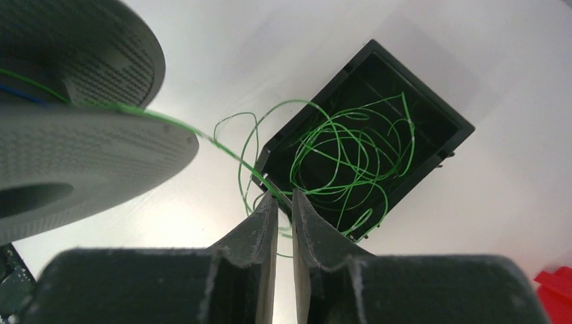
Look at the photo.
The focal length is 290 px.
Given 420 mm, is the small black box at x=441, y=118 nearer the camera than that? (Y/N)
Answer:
Y
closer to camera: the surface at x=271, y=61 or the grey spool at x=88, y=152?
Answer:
the grey spool at x=88, y=152
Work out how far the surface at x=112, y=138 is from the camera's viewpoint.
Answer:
about 126 mm
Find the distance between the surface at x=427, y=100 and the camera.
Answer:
about 248 mm
